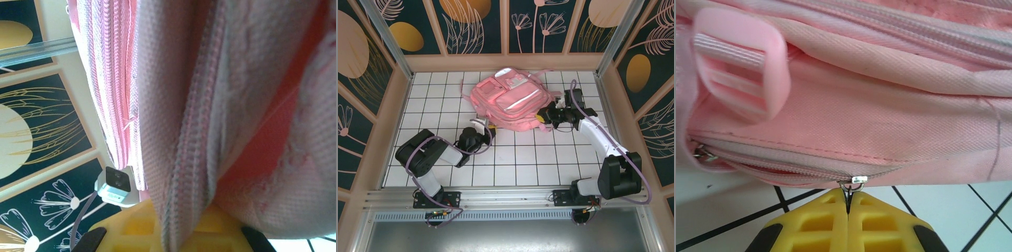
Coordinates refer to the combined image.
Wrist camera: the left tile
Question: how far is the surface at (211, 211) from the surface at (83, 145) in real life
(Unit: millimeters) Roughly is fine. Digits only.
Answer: 775

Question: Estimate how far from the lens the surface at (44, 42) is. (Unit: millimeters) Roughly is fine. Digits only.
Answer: 737

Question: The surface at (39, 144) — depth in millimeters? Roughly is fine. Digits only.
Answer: 717

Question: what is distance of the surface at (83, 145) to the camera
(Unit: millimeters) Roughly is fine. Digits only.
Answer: 771

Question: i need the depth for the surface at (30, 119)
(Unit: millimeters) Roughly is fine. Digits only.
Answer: 716

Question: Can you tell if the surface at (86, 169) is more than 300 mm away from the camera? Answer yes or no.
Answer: Yes

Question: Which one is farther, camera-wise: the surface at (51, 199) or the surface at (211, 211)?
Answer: surface at (51, 199)

